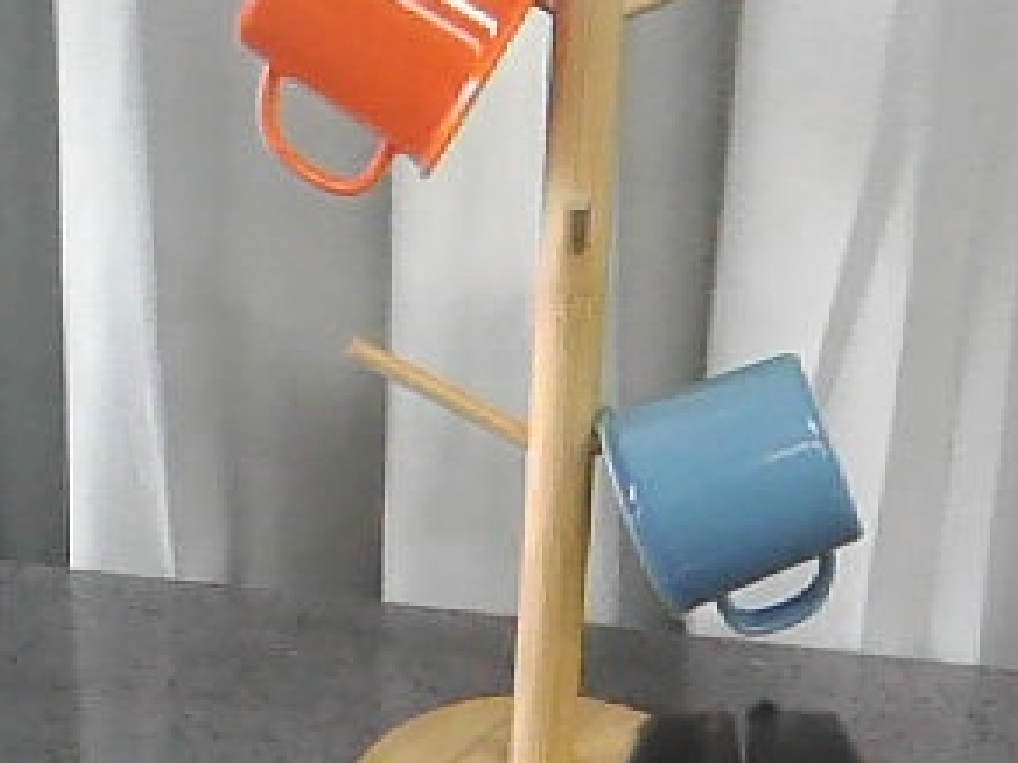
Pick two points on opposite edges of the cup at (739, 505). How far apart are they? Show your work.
True span ≈ 6.8 cm
Edges: (633, 538), (840, 474)
Span in the image = √((840 - 633)² + (538 - 474)²) = 217 px
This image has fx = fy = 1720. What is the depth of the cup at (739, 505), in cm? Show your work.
Distance = focal length · true span / span in the image = 1720 · 6.8 / 217 = 53.9 cm
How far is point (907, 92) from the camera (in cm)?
63.5
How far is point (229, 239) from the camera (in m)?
0.709
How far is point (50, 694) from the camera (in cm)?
64.7
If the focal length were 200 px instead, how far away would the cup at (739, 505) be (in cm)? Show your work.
Distance = focal length · true span / span in the image = 200 · 6.8 / 217 = 6.3 cm
